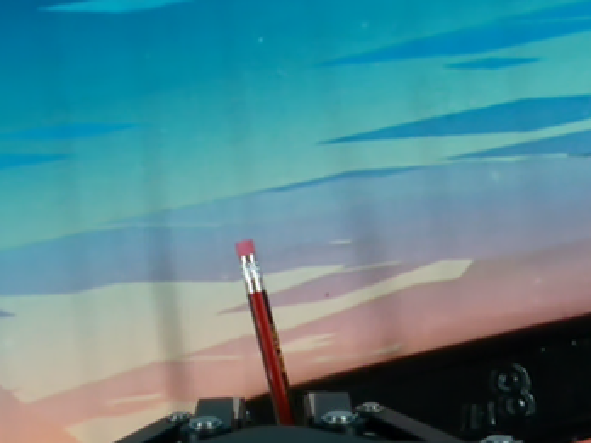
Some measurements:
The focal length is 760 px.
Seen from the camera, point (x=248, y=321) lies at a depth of 33.2cm.
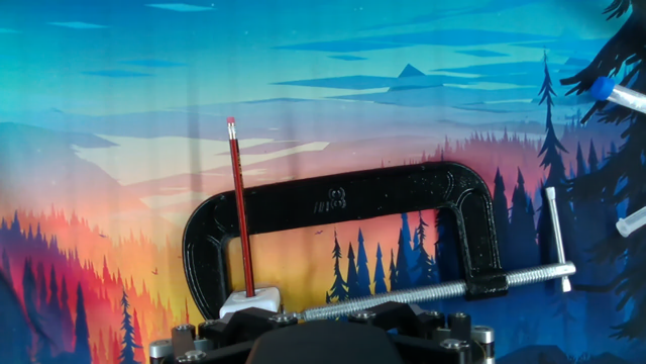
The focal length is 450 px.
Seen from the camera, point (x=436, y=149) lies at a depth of 44.6cm.
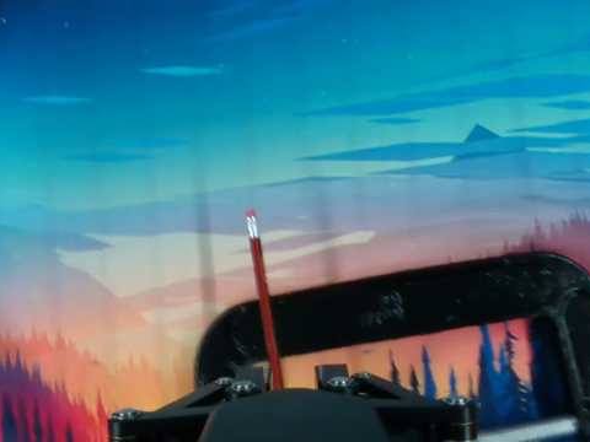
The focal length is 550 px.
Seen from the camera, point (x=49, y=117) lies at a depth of 43.6cm.
